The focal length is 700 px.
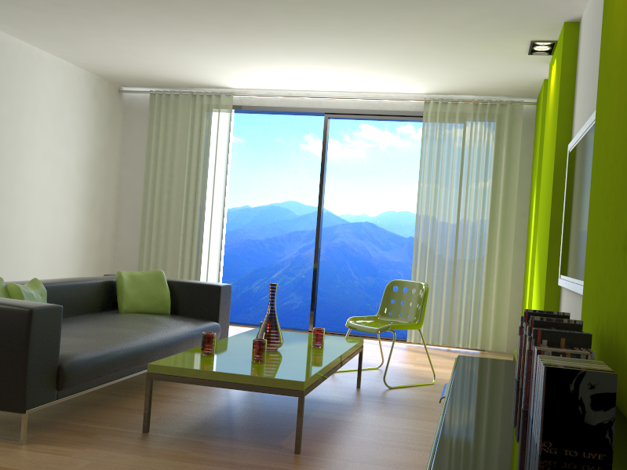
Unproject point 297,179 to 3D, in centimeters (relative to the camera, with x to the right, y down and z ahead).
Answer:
(-31, -111, 1387)

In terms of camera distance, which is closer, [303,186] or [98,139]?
[98,139]

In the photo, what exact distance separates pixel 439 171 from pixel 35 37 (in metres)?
4.04

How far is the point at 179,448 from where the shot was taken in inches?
129

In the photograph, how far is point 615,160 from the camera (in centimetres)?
240

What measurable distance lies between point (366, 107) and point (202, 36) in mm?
2313

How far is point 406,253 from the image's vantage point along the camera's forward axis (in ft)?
44.6

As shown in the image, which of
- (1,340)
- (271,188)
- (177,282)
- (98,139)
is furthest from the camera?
(271,188)

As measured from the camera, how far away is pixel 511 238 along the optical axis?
23.0 feet

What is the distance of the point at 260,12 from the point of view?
505 cm

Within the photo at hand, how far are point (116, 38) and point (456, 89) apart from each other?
3.26m

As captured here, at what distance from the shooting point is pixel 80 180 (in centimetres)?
748

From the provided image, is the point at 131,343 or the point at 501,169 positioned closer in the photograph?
the point at 131,343

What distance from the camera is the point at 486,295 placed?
7.07 m

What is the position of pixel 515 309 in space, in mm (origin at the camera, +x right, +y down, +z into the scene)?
(2090, 772, 7129)

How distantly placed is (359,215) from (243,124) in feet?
9.47

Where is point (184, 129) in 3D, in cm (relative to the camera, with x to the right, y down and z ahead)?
(-145, -119, 792)

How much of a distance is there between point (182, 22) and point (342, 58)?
1440mm

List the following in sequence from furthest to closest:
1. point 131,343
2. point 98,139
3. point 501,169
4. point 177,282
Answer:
point 98,139 > point 501,169 > point 177,282 > point 131,343

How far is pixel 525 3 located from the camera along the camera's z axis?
4.43 m

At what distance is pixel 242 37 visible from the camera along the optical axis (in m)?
5.73

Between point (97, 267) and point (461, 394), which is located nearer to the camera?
point (461, 394)

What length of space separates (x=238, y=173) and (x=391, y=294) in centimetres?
849
